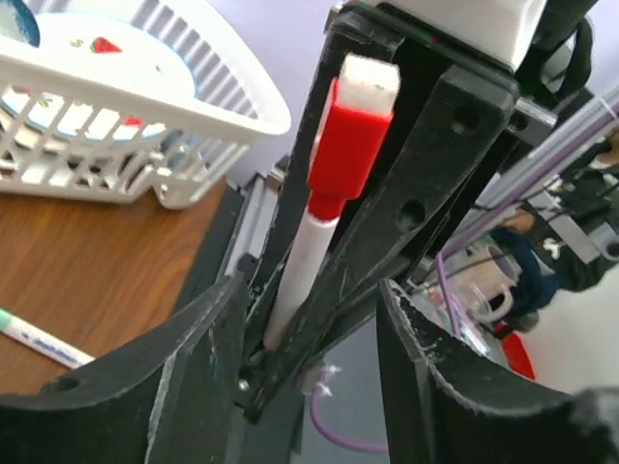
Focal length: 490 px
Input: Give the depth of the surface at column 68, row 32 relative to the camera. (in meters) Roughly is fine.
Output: 0.55
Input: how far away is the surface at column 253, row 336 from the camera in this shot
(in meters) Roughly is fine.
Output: 0.16
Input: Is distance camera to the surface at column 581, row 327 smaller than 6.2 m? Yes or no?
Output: Yes
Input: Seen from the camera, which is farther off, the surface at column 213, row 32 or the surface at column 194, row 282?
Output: surface at column 213, row 32
